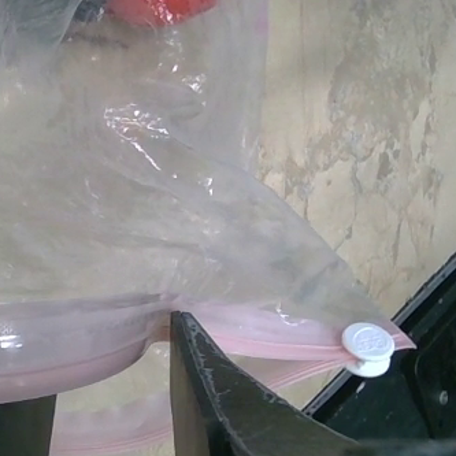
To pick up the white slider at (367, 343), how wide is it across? 1.5cm
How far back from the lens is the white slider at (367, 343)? 18.2cm
